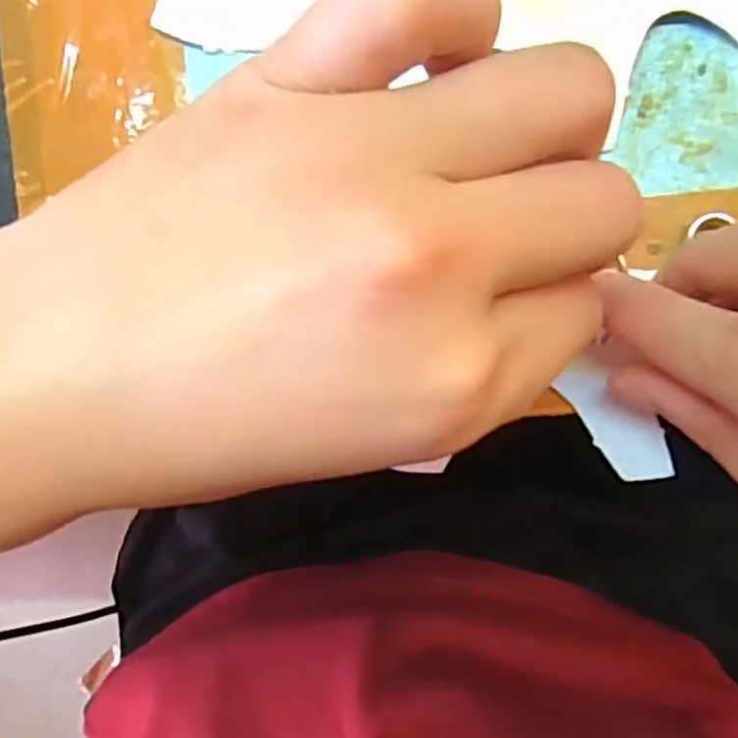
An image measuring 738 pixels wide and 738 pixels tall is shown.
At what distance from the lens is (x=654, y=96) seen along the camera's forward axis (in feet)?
0.640

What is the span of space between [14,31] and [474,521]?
29.4cm

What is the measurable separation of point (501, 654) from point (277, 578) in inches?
4.48

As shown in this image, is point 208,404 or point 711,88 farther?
point 711,88

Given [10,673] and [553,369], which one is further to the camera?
[10,673]

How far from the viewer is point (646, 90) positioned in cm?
19.5

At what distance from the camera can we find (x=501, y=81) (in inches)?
4.66

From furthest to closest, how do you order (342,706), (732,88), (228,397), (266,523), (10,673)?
(10,673)
(266,523)
(342,706)
(732,88)
(228,397)

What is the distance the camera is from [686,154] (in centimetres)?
19.4

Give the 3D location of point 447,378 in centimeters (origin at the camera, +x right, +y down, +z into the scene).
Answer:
(1.2, 0.1, 11.3)

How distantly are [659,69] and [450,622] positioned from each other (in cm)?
24.5

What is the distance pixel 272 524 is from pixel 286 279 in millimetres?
281

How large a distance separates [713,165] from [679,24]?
37 mm

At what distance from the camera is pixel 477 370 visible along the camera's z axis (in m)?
0.114

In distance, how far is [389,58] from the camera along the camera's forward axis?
0.114 metres

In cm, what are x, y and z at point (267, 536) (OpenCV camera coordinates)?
(-4.9, 8.1, 37.9)

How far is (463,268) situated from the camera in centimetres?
11.0

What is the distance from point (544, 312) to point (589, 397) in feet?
0.245

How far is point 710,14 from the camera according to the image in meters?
0.188

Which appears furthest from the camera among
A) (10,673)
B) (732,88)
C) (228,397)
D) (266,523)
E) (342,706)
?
(10,673)

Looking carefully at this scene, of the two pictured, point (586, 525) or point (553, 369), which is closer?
point (553, 369)

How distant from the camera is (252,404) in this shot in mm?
118

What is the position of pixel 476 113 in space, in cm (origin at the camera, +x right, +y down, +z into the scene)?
(1.6, -3.9, 11.7)
